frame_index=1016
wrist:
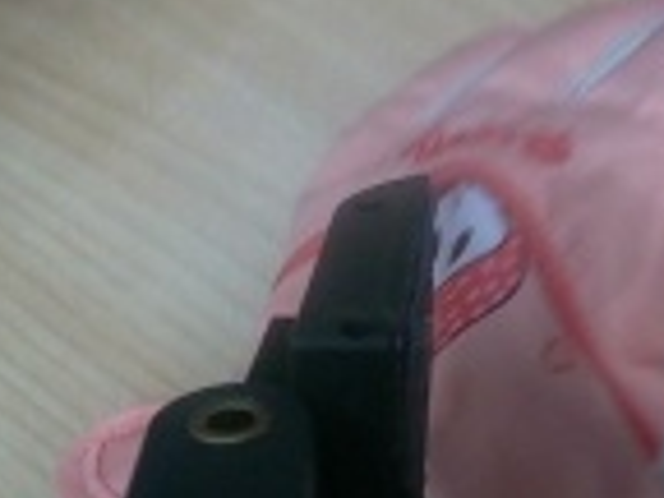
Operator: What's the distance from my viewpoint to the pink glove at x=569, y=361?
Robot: It's roughly 155mm from the lens.
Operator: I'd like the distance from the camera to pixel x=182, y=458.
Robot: About 68mm from the camera.
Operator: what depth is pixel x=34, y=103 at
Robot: Pixel x=34, y=103 sits about 265mm away.
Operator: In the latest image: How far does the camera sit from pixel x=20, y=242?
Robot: Estimated at 245mm.
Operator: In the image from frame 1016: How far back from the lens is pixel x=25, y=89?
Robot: The depth is 268mm.
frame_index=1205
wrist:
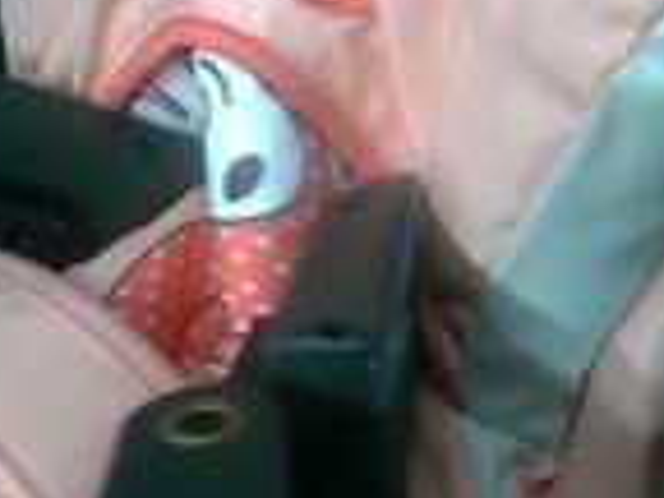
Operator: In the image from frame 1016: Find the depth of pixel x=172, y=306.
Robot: Pixel x=172, y=306 sits about 233mm away.
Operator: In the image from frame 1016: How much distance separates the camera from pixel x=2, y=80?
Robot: Looks like 270mm.
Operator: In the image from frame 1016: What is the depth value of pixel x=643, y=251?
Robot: 159mm, roughly.
